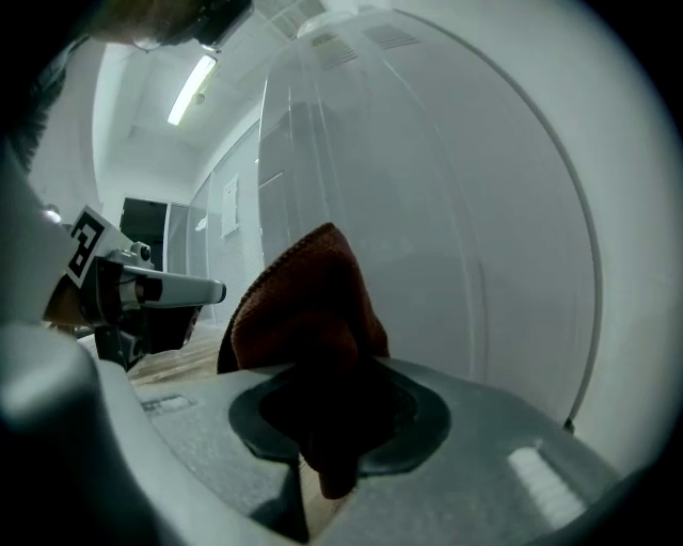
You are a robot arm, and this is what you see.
Find the distance between the reddish-brown cloth near <303, 310> and the camera.
=> 0.09 m
Depth to point <238, 273>, please.
=> 1.41 m
Quick one: how much further out is point <218, 175> than point <242, 211>?
=> 0.28 m
Can you tell how far point <228, 282> is from the camera?
=> 1.51 m
Report the point-to-point distance between the reddish-brown cloth near <303, 310> and point <238, 273>.
=> 1.66 m
Work out how far point <242, 211> is from point <226, 178>.
=> 0.72 m
Where along the depth axis is point <253, 231>, counting from the camera?
=> 1.28 m
